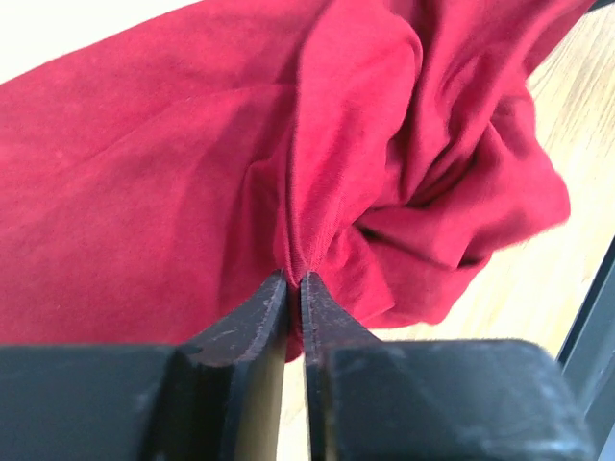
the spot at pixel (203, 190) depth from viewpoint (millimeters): 197
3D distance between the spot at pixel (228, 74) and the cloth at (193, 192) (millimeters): 64
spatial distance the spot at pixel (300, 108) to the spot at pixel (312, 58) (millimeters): 30
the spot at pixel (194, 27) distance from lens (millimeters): 186
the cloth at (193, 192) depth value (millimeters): 196
